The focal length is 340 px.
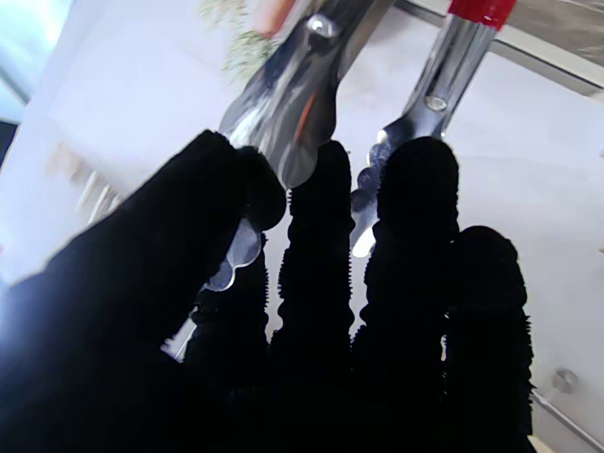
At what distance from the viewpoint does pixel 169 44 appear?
0.86 m

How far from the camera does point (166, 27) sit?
0.87 metres

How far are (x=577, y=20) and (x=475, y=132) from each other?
201 millimetres

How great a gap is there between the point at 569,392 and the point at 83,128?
1.23 m

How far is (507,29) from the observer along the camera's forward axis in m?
0.47

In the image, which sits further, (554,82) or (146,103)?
(146,103)

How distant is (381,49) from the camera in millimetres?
627

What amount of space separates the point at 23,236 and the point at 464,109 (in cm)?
125.6

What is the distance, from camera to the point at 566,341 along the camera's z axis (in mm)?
494

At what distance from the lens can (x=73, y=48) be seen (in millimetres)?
1019

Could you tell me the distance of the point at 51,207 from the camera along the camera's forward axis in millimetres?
999

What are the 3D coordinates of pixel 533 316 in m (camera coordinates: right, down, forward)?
(0.338, 0.132, 0.510)

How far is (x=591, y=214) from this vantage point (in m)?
0.49

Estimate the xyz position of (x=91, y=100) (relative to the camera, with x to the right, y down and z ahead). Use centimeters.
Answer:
(-60.5, -36.0, 96.5)

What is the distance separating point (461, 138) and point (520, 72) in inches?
4.84

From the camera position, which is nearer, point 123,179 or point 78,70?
point 123,179

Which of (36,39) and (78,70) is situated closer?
(78,70)

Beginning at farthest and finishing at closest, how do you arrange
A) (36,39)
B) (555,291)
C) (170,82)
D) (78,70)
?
(36,39), (78,70), (170,82), (555,291)

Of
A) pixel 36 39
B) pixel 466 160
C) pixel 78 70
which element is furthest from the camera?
pixel 36 39

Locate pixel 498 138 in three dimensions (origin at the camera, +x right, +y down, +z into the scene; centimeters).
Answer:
(30.3, -13.5, 54.4)

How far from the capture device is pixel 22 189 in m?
1.06

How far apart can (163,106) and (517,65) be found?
0.75m

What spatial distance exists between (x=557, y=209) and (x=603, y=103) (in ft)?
0.51
